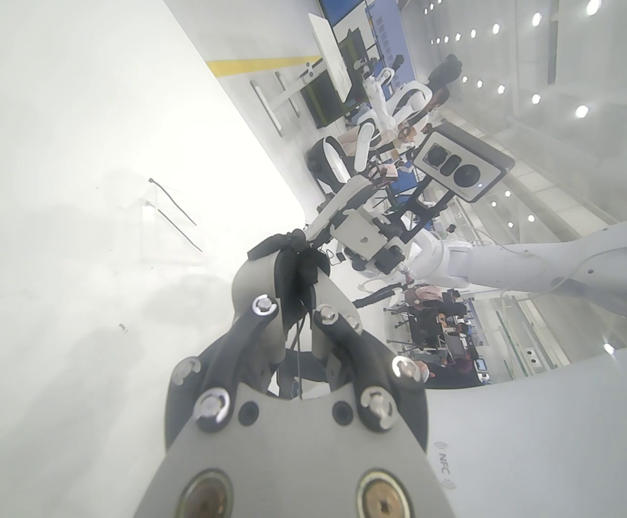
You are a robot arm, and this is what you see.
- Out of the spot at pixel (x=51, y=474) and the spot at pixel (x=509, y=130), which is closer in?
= spot at pixel (x=51, y=474)
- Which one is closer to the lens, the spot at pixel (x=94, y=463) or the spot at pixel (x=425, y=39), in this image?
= spot at pixel (x=94, y=463)
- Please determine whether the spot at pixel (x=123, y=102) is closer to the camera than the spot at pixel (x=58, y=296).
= No.
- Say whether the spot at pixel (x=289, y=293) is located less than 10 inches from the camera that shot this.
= Yes.
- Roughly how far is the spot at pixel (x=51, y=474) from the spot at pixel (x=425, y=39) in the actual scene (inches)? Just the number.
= 295
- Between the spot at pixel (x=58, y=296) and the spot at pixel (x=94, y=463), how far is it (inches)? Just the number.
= 6
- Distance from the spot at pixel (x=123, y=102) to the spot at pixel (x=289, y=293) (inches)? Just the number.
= 16
